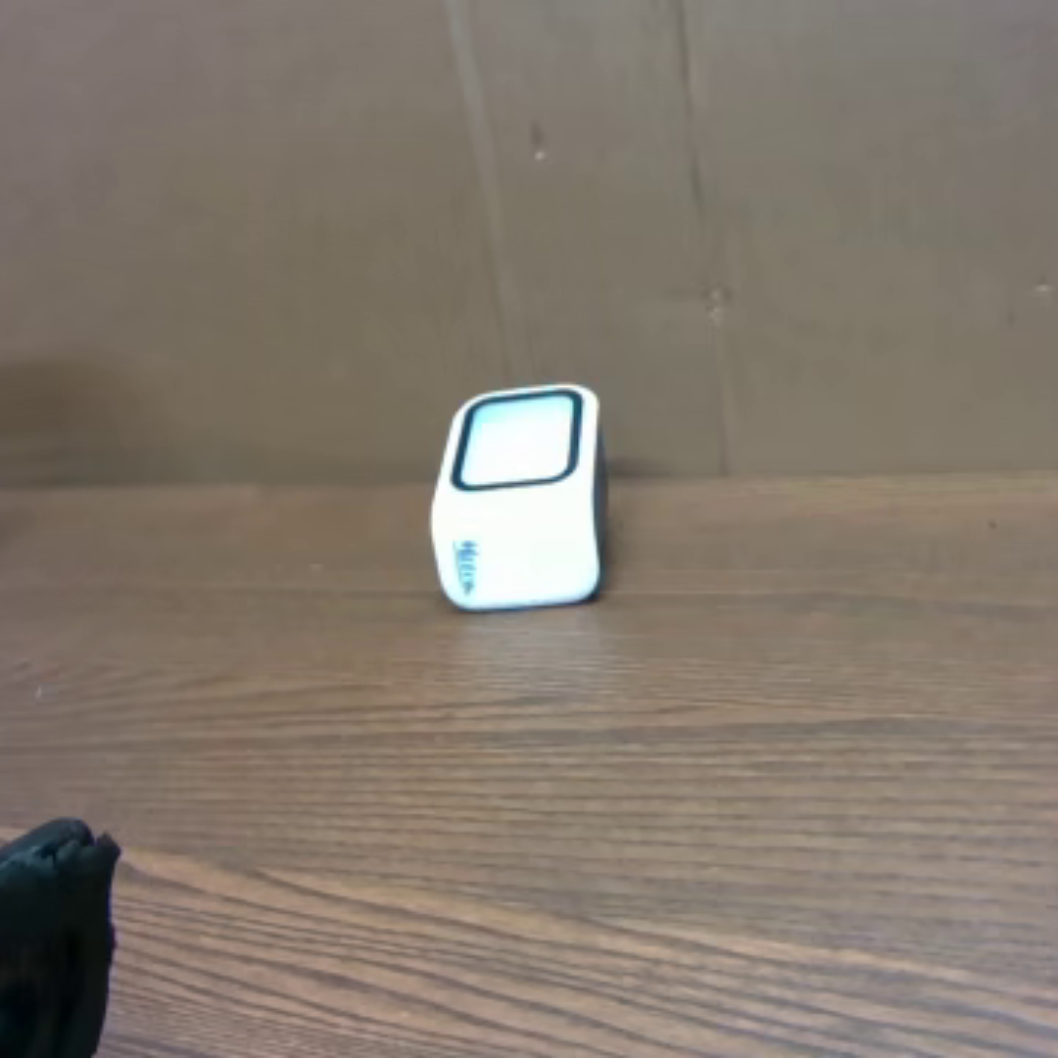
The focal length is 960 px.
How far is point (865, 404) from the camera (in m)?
0.605
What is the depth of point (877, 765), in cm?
37.3
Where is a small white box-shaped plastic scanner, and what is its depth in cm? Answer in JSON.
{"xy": [521, 468], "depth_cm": 52.8}
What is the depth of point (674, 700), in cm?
43.0
